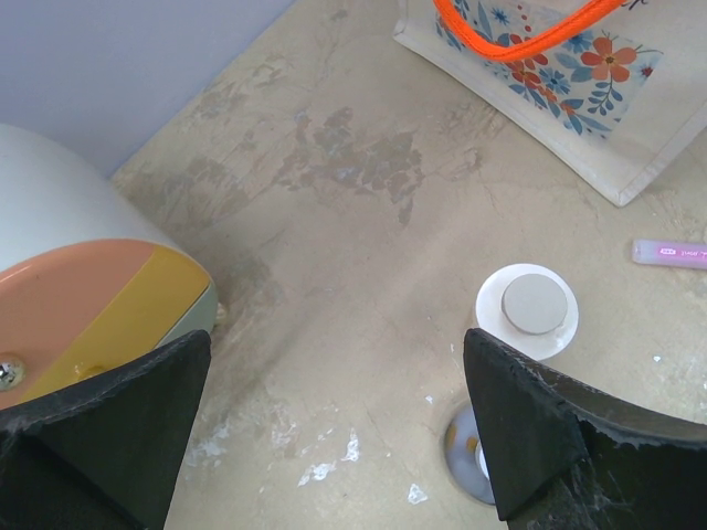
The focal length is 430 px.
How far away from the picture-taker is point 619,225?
431 millimetres

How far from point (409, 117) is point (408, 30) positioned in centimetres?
12.6

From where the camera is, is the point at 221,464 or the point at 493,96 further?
the point at 493,96

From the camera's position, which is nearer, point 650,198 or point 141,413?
point 141,413

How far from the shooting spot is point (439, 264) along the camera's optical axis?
0.449 meters

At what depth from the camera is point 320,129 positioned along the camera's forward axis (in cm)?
52.0

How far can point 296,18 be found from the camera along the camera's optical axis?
57.9cm

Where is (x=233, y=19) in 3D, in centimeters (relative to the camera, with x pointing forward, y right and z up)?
(54.4, -16.0, 31.9)

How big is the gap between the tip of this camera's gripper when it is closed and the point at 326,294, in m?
0.312

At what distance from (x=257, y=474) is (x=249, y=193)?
0.306 metres

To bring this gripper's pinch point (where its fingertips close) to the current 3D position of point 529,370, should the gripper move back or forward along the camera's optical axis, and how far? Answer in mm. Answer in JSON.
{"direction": "back", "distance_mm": 44}

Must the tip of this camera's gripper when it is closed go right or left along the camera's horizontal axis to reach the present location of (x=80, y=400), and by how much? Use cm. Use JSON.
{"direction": "left", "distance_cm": 4.8}

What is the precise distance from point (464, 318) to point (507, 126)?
22.6 centimetres

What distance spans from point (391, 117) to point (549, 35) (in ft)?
0.713

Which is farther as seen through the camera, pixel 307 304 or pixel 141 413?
pixel 307 304

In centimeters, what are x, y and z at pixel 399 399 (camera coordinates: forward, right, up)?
(41.6, 3.9, -12.6)

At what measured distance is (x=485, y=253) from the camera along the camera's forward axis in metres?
0.444

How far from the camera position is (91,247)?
26.5 cm

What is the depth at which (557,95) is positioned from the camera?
410 millimetres

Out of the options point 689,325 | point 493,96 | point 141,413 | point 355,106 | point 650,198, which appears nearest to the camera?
point 141,413

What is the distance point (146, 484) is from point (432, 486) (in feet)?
1.122

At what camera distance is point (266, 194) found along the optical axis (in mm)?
506

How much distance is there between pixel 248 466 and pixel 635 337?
39.2 centimetres

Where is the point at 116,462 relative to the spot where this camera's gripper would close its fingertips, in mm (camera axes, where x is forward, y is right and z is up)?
(-58, -44, -16)

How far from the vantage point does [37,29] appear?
15.98 inches

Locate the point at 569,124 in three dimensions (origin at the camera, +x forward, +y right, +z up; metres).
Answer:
(0.437, 0.216, 0.148)

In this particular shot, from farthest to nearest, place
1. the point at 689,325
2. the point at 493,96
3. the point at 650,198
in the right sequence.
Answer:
1. the point at 493,96
2. the point at 650,198
3. the point at 689,325
